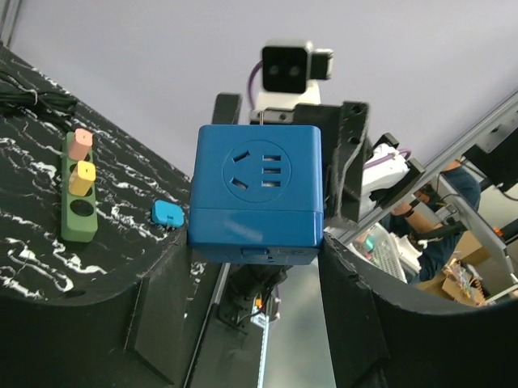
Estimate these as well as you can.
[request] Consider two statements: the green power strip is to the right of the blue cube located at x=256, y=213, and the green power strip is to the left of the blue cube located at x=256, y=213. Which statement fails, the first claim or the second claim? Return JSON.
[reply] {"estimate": "the first claim"}
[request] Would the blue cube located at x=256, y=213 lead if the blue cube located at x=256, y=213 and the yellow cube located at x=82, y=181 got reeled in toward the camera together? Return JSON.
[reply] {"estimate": "yes"}
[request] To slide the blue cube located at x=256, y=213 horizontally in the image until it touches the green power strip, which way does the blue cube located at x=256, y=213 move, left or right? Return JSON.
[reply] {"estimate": "left"}
